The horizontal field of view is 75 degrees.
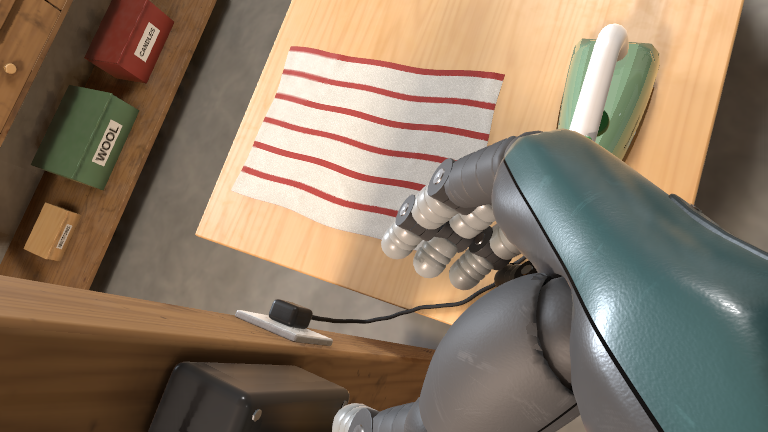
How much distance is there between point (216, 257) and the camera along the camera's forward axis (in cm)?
197.9

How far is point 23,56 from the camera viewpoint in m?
1.551

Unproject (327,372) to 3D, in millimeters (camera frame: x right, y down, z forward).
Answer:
(-62, 172, 555)

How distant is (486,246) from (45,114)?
8.259 feet

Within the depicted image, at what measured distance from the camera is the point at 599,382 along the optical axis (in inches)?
3.06

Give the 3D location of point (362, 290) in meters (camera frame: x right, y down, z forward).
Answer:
(-0.033, 0.113, 0.769)

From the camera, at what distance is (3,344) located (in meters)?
0.247

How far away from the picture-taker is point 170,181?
2.189 meters

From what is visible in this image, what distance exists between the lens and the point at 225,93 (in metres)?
2.218

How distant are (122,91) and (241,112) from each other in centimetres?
52.4

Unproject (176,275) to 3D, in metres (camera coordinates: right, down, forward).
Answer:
(-0.833, 0.239, 2.027)

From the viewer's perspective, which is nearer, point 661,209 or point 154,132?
point 661,209

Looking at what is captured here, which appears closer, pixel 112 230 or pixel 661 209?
pixel 661 209

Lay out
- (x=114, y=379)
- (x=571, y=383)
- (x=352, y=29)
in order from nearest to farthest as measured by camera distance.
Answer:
(x=571, y=383) → (x=114, y=379) → (x=352, y=29)

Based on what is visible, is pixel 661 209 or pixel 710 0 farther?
pixel 710 0

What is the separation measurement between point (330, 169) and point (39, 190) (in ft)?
6.333

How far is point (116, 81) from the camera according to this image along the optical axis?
2.201 m

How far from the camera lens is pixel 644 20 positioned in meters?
0.727

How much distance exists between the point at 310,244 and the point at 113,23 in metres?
1.782

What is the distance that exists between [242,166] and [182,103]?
158.1 cm

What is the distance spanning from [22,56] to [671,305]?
76.23 inches

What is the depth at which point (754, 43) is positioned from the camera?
1476 millimetres

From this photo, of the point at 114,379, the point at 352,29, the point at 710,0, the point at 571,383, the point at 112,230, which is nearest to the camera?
the point at 571,383
